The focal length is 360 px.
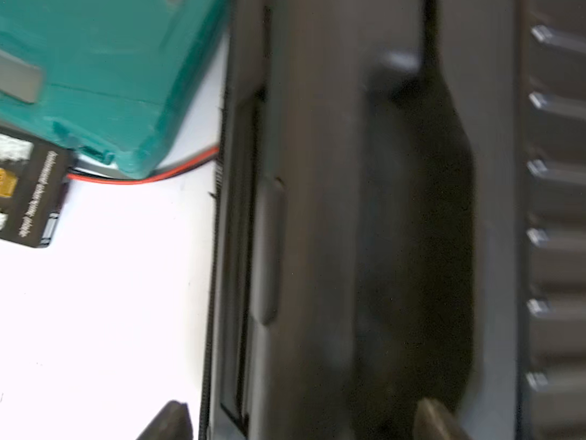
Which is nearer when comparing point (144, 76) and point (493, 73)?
point (493, 73)

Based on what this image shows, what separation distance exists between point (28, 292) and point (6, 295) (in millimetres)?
13

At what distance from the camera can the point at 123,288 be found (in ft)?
0.895

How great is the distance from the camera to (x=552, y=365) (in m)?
0.104

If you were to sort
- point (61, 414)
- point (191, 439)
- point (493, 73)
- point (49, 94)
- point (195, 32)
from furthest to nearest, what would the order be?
1. point (61, 414)
2. point (195, 32)
3. point (49, 94)
4. point (493, 73)
5. point (191, 439)

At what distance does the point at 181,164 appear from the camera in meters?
0.286

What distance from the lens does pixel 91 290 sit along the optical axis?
268mm

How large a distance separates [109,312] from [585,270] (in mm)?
280

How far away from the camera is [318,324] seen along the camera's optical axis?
9.6cm

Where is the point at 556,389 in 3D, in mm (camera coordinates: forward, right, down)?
(104, 77, 46)

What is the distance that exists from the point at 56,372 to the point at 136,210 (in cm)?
11.8

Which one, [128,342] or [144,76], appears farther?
[128,342]

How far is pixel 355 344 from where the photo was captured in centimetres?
9.8

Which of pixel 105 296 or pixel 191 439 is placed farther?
pixel 105 296

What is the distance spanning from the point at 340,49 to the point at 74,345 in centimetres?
26.8

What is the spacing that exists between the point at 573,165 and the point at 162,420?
131 millimetres

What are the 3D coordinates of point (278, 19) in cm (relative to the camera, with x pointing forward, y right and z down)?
(11.0, -0.4, -5.8)

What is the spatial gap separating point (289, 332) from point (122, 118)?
7.44 inches

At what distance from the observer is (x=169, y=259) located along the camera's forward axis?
0.281m

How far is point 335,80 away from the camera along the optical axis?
0.327 ft

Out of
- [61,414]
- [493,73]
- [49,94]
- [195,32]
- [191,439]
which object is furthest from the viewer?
[61,414]

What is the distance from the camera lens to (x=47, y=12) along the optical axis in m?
0.219

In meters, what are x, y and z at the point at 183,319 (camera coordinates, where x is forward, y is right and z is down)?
(0.282, -0.083, 0.071)
